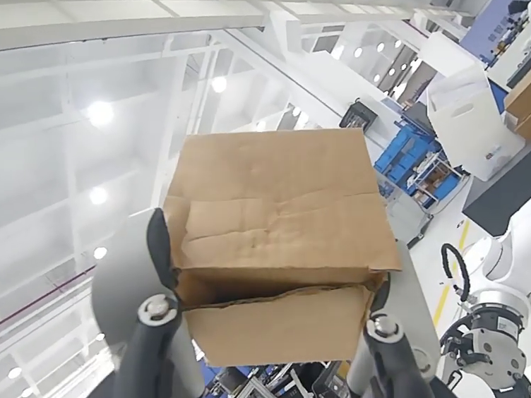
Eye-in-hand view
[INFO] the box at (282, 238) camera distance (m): 0.11
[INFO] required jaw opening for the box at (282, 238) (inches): 3
